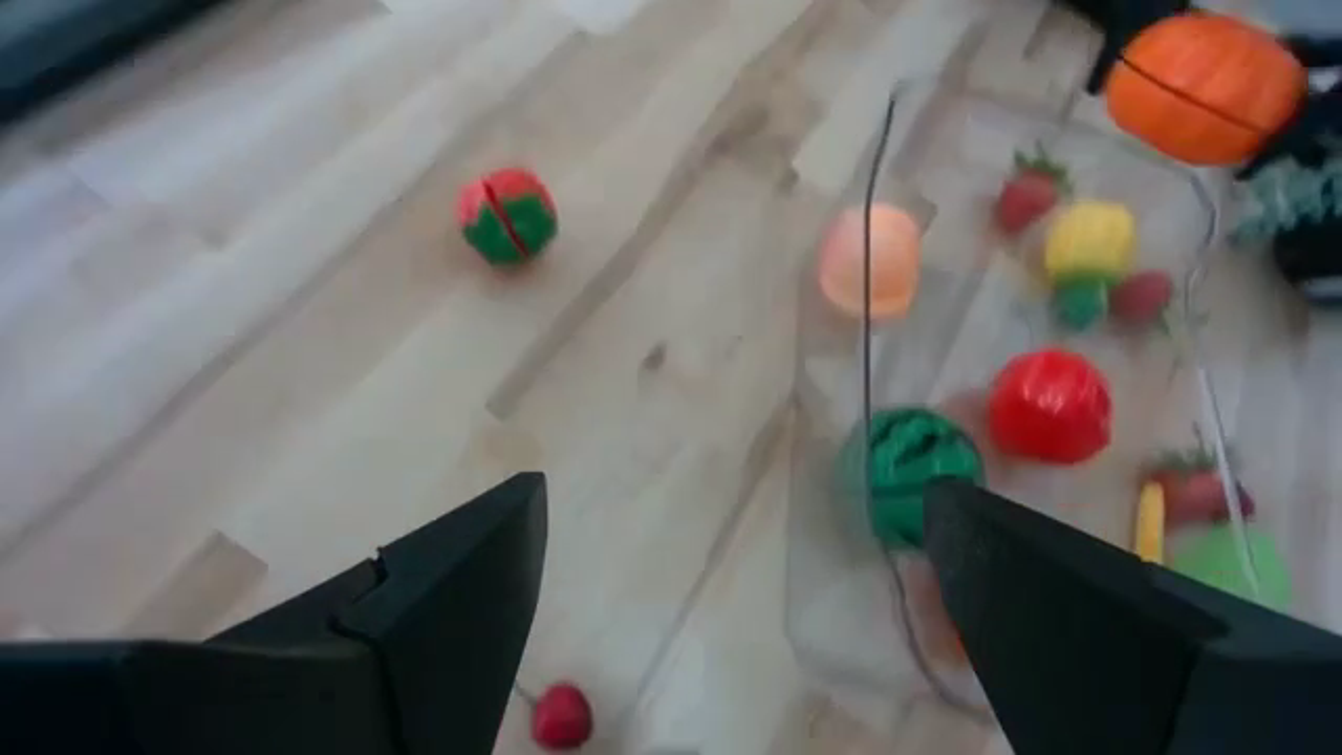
Q1. Tell me the x, y and z of the striped watermelon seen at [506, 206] as seen from the camera, in millimetres, with x right, y down, z forward.
A1. (-73, -76, 289)

